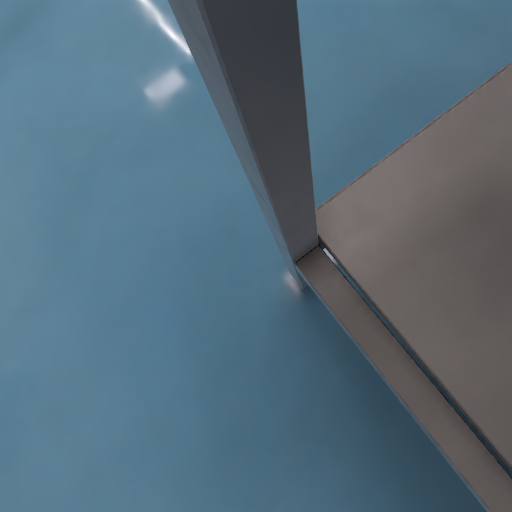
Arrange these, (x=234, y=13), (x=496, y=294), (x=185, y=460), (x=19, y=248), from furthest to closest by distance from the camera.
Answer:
1. (x=19, y=248)
2. (x=185, y=460)
3. (x=496, y=294)
4. (x=234, y=13)

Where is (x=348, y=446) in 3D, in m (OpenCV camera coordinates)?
(0.141, 0.290, 0.604)

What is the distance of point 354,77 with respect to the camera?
0.764 m

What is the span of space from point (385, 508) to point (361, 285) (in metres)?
0.363

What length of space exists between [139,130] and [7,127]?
0.321m

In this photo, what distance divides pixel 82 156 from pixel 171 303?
37.9 centimetres

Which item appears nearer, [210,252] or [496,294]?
[496,294]

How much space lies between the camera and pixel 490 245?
434 mm

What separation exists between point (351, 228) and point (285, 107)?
27.5 centimetres

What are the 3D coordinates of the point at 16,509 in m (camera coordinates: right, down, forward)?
(-0.403, 0.426, 0.668)

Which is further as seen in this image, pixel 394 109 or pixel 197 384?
pixel 394 109

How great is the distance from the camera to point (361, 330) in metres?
0.453

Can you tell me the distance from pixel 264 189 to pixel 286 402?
452mm

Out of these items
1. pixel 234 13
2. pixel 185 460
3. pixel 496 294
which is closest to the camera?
pixel 234 13

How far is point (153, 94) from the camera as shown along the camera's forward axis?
83.8 cm

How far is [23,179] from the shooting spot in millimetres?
841

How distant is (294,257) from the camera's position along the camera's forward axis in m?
0.468

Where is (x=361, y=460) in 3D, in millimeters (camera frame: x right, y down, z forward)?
(158, 307, 596)

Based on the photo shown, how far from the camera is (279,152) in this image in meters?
0.248

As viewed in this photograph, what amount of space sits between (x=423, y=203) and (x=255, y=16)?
364 mm

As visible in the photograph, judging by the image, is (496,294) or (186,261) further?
(186,261)

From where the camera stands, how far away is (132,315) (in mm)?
720

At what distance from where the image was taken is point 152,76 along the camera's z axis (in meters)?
0.851
